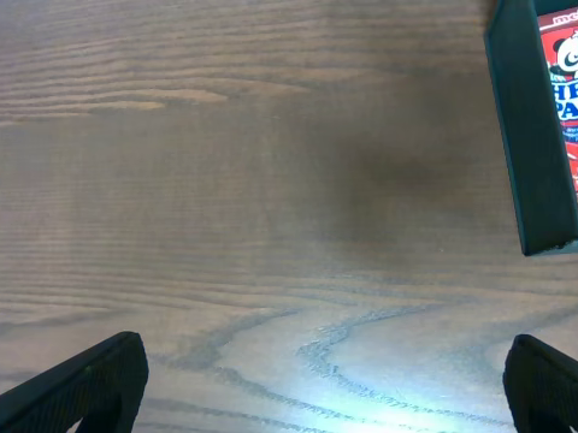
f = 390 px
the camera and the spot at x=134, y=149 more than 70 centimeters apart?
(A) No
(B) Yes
(A) No
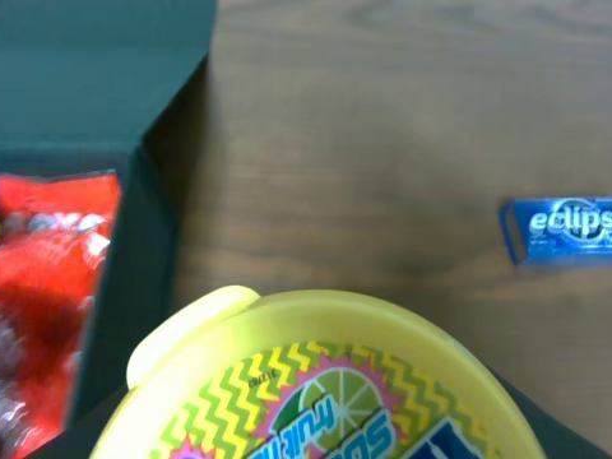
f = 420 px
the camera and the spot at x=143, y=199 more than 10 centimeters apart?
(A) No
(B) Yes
(B) Yes
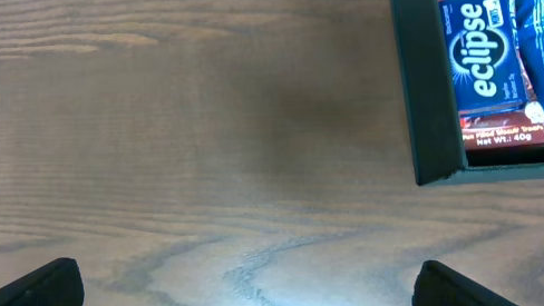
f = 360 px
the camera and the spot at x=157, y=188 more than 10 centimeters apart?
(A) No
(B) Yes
(B) Yes
